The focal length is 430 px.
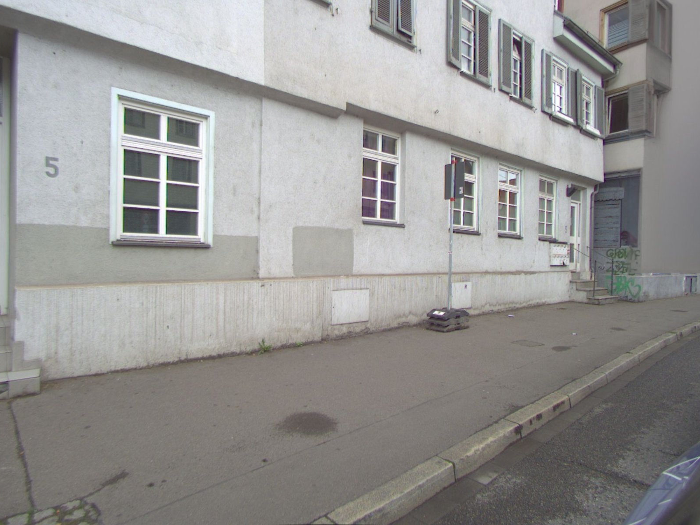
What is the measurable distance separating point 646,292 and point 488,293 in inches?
275

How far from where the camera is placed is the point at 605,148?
1390 cm

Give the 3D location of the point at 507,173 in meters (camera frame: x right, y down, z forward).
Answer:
(3.85, -2.10, 10.87)

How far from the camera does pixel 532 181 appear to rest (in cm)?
1138

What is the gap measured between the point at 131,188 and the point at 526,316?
815 centimetres

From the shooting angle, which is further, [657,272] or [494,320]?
[657,272]

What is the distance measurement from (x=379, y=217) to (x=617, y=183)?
1041cm

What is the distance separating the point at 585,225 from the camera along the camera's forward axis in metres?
13.9

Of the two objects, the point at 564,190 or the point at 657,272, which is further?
the point at 657,272

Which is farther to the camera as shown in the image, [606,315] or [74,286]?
[606,315]

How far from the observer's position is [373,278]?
7352mm

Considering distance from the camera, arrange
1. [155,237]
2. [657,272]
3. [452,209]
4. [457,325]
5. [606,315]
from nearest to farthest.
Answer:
[155,237], [457,325], [452,209], [606,315], [657,272]

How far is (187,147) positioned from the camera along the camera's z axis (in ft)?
17.5

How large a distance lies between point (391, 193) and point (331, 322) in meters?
2.87

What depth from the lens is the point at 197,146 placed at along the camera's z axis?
5475 mm

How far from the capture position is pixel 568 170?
12.5 metres

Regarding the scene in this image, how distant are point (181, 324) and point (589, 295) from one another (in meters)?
11.6

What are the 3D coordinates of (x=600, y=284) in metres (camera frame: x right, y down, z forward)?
(7.57, 0.63, 13.62)

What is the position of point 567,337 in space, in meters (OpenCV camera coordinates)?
(3.63, 1.20, 7.49)

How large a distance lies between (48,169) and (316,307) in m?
3.72

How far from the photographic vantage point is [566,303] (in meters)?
12.0

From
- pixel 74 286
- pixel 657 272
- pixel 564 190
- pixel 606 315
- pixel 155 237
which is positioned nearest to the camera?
pixel 74 286

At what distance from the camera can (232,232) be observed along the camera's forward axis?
18.8 feet
